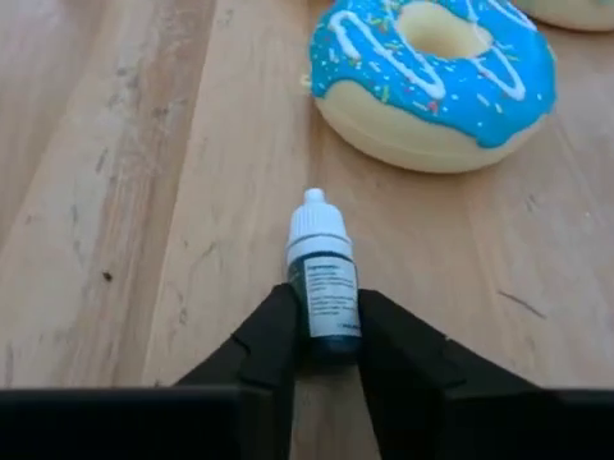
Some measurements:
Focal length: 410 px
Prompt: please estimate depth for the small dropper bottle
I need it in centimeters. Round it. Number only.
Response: 10

